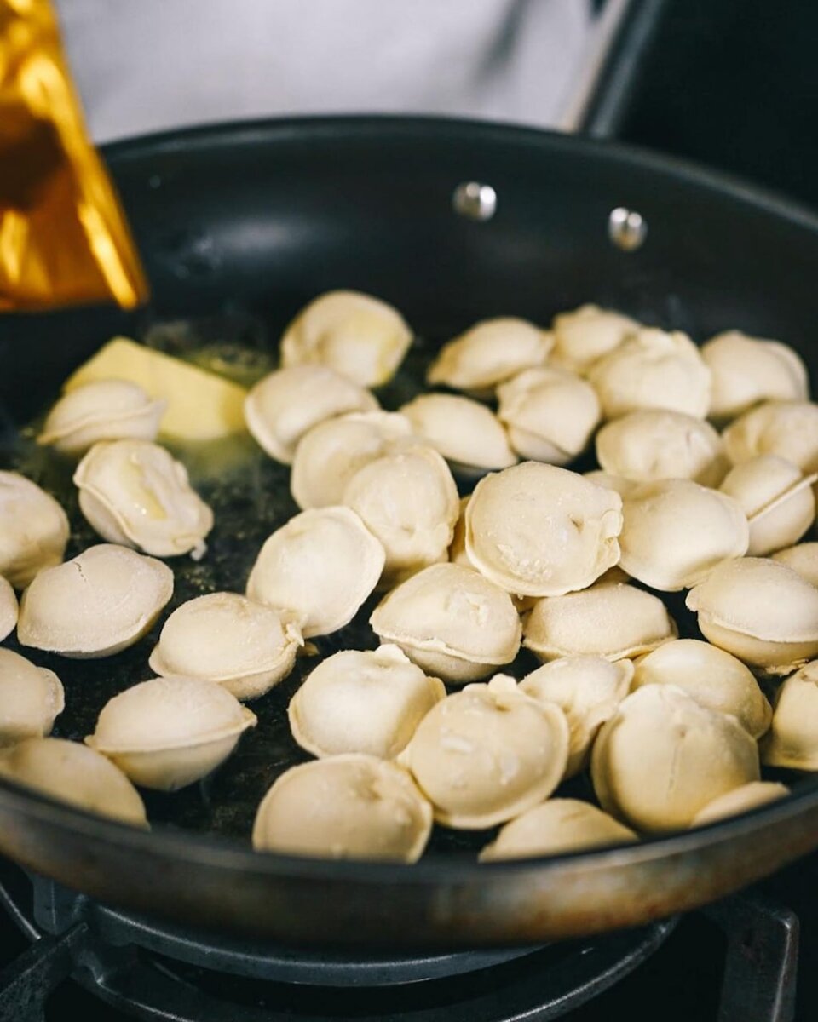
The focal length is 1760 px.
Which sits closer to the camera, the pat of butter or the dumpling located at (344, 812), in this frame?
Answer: The dumpling
